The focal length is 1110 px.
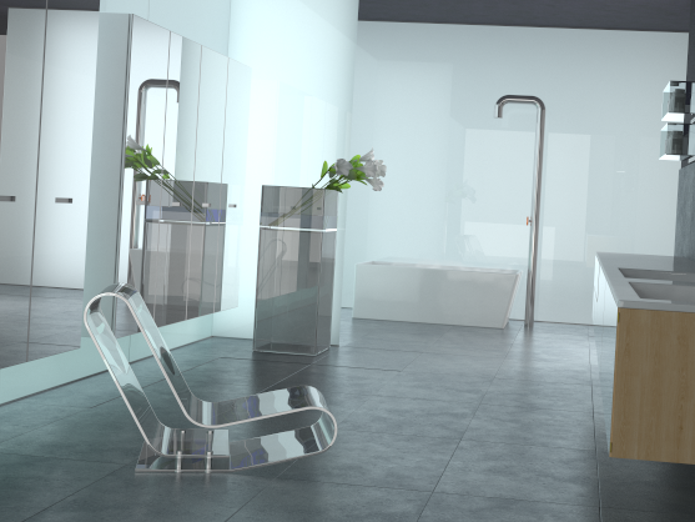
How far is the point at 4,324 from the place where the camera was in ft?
20.5

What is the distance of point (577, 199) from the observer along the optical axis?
13.9 meters

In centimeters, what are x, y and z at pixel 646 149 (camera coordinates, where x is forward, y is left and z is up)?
(1371, -379, 141)

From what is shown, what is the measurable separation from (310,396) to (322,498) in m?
0.84

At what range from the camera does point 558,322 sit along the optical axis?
14018mm

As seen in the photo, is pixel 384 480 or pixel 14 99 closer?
pixel 384 480

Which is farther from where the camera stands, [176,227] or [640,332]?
[176,227]

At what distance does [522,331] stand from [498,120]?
9.59ft

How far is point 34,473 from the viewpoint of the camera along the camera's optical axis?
5.46 metres

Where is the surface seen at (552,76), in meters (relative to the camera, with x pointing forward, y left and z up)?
(13.92, -2.62, 2.35)

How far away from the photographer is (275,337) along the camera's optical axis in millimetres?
10004

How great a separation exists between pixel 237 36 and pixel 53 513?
22.3 ft

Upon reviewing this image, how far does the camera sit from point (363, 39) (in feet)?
47.3

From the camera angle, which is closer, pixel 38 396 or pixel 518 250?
pixel 38 396

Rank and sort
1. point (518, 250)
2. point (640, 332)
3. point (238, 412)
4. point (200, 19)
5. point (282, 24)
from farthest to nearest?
point (518, 250) > point (282, 24) > point (200, 19) > point (238, 412) > point (640, 332)

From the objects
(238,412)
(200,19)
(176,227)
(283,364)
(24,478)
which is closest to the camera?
(24,478)

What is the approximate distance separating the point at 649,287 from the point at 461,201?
9270mm

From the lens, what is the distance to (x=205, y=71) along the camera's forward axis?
9064mm

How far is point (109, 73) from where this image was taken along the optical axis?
7.64 metres

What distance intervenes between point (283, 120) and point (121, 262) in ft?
11.2

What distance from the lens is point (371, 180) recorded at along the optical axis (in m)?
9.85

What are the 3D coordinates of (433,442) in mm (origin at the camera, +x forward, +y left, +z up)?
(6519, -508, -1063)

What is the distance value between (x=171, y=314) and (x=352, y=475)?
3420mm
